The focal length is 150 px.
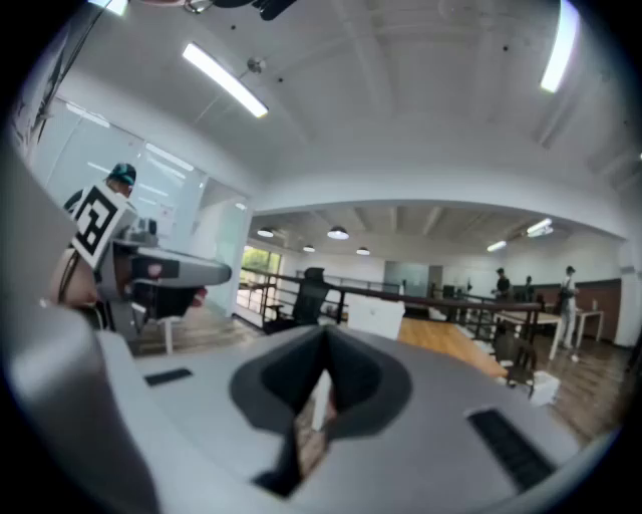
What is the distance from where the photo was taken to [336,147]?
239.3 cm

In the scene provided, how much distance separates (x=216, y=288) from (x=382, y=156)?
400.0 cm

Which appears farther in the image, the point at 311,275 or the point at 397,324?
the point at 311,275

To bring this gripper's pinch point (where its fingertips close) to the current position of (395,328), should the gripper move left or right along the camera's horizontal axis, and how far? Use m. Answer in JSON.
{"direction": "right", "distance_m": 0.450}

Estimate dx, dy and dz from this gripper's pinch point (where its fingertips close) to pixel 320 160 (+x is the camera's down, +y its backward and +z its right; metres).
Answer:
(-1.749, -2.389, -0.059)

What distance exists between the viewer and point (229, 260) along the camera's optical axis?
2715 mm

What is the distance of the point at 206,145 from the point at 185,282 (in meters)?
3.291

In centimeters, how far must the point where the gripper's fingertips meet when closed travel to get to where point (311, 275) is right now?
186.2

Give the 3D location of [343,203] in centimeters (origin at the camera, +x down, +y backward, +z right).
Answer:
(-72.7, -212.7, 28.3)

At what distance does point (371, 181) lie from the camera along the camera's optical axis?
6.452 feet

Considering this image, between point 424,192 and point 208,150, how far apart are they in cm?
350.8

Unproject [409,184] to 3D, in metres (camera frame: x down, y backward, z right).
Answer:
(-0.902, -1.720, 1.119)

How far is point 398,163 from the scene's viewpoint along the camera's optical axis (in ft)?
6.054

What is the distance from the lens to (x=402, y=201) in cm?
175.3

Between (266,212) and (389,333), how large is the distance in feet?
9.690

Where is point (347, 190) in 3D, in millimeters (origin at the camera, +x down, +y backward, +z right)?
(-923, -2103, 344)

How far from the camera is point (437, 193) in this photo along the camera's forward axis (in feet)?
5.029

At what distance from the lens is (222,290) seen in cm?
269.9

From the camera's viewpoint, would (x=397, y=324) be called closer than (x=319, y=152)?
Yes

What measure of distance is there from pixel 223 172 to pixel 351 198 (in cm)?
237.0

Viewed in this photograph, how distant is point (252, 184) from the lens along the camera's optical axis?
2.839 metres

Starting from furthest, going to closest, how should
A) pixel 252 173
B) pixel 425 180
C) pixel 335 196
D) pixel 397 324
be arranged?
1. pixel 252 173
2. pixel 335 196
3. pixel 425 180
4. pixel 397 324

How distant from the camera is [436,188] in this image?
1.549 meters

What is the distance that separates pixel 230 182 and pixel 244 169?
45.7 centimetres

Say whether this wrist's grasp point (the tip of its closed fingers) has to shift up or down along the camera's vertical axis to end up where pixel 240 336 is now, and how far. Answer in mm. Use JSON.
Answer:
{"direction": "down", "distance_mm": 1207}

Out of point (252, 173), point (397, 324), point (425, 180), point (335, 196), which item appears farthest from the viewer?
point (252, 173)

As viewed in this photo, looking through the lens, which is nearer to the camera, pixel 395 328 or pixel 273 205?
pixel 395 328
